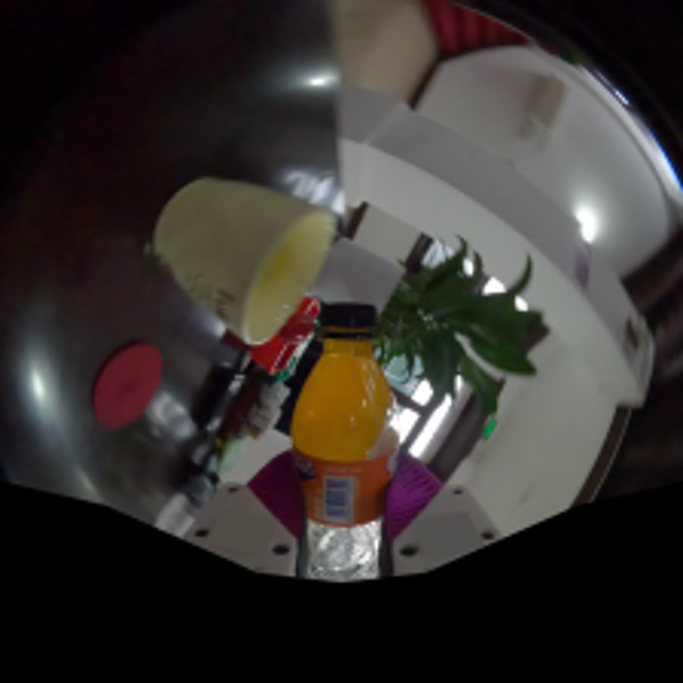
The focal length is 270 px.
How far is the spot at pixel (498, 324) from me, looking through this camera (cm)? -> 41.9
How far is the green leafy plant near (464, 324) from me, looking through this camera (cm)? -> 46.1
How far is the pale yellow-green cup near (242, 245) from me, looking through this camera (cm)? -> 11.0
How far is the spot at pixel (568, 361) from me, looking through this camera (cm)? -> 243.7
